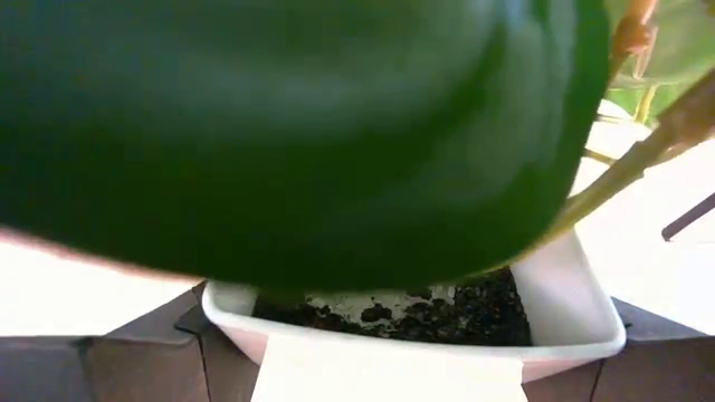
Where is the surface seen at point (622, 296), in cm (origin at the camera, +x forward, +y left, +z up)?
(23.3, -17.3, -6.2)

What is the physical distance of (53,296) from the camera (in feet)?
0.754

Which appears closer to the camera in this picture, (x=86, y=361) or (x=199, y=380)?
(x=86, y=361)

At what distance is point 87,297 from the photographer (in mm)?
229

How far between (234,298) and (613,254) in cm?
27.3

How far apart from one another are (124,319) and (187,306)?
0.198 meters

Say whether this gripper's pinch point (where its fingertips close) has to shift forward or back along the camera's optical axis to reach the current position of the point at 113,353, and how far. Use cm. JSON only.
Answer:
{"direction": "back", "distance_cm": 7.2}

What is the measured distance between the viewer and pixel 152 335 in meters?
0.056

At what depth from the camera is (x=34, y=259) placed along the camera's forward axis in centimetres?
24.5

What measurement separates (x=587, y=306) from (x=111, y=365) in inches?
2.93

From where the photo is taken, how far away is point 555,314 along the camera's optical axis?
0.068 meters

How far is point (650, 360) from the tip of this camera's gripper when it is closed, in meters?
0.067

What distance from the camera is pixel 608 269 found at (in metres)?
0.244

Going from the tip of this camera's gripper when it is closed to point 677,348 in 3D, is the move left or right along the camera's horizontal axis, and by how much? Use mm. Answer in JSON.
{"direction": "right", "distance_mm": 31}

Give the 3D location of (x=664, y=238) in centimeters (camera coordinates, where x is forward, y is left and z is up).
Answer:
(25.9, -22.2, -2.7)

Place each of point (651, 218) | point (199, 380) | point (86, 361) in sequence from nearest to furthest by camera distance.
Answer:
point (86, 361)
point (199, 380)
point (651, 218)

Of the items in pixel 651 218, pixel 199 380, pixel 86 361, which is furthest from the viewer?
pixel 651 218

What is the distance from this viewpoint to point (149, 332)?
5.7 cm

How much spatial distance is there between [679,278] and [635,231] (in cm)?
3.9

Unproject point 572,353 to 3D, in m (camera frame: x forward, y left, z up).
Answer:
(0.063, -0.038, -0.027)

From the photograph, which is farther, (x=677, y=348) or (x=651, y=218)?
(x=651, y=218)

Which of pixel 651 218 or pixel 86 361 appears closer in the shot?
pixel 86 361

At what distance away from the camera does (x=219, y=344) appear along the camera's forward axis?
0.061 meters

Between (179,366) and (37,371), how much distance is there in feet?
0.057

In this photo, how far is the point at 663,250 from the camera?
0.252 meters

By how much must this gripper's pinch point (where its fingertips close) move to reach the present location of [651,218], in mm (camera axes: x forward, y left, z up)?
(159, -211, 5)

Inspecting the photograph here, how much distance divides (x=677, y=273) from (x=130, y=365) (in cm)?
31.8
